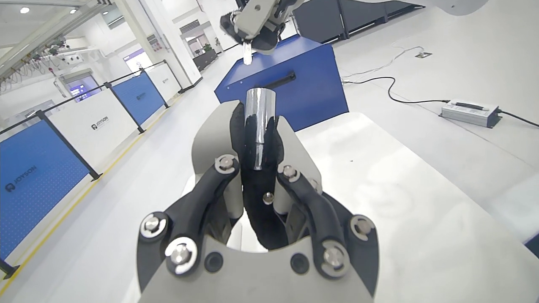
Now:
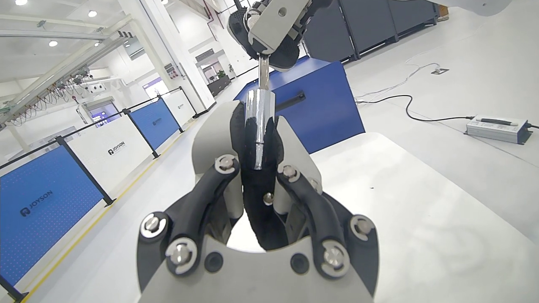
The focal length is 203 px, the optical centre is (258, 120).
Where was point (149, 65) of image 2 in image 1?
[129, 35]
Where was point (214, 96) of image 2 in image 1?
[201, 70]
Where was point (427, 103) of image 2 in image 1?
[408, 85]
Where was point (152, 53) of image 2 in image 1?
[133, 22]
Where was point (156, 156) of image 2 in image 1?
[142, 131]
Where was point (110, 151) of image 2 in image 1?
[93, 126]
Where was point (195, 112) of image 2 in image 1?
[181, 87]
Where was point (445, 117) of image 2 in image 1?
[423, 100]
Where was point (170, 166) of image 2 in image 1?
[156, 141]
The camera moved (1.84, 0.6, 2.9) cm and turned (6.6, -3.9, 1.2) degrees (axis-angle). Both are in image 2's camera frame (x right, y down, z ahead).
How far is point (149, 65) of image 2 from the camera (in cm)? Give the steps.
Same point in image 1: (129, 35)
Lens distortion: small
With the camera's turn undone = (129, 35) rotated by (-6.6, 3.9, -1.2) degrees = (151, 66)
Parallax in x = 151 − 149 = 2 px, too small to triangulate
Depth by eye ≈ 648.4 cm
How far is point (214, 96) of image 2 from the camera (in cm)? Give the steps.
Same point in image 1: (201, 70)
Lens distortion: small
With the camera's turn undone = (201, 70) rotated by (-6.6, 3.9, -1.2) degrees = (216, 96)
Parallax in x = 216 − 214 = 2 px, too small to triangulate
Depth by eye ≈ 781.4 cm
